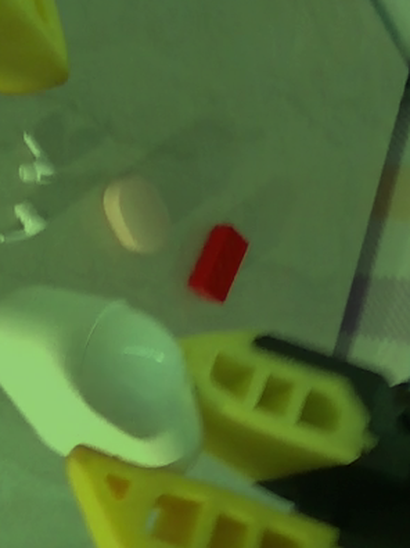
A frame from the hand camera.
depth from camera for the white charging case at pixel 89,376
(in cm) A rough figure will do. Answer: Roughly 10 centimeters.
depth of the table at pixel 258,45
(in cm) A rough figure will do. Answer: Roughly 53 centimeters.
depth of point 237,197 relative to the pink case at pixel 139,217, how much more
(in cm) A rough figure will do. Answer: Roughly 11 centimeters.
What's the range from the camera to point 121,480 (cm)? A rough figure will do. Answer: Roughly 12 centimeters.
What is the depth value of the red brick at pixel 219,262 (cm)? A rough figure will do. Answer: Roughly 48 centimeters.
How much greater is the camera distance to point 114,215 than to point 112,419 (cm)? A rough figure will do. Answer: Roughly 30 centimeters.
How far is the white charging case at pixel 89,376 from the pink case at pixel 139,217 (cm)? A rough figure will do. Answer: Roughly 32 centimeters.
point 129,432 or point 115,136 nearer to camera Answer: Point 129,432.
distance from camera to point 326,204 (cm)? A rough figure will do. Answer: Roughly 64 centimeters.
